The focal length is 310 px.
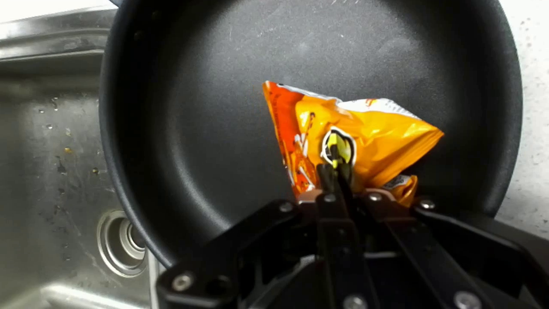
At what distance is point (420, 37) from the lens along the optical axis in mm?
206

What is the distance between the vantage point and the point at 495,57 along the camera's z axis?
0.159 metres

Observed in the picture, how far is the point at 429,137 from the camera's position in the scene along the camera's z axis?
152 millimetres

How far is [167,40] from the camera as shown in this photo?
25.7cm

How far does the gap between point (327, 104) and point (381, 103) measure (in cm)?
2.8

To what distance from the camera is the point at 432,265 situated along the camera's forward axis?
3.30 inches

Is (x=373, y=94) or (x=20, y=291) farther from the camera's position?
(x=20, y=291)

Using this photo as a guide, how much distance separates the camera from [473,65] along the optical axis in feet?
0.577

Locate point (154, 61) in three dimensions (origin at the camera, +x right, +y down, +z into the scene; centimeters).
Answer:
(-10.2, -7.8, 26.3)

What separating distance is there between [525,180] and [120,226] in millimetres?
495

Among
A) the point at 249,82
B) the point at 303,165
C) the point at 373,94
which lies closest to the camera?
the point at 303,165

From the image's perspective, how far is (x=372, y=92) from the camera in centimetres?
22.6

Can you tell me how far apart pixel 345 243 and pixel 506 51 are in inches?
5.26

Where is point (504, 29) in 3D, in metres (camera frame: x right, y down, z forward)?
(0.111, -0.061, 0.153)

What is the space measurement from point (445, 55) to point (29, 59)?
430 millimetres

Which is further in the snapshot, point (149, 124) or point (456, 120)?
point (149, 124)

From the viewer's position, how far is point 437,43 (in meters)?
0.199

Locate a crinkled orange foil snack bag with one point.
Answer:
(372, 137)
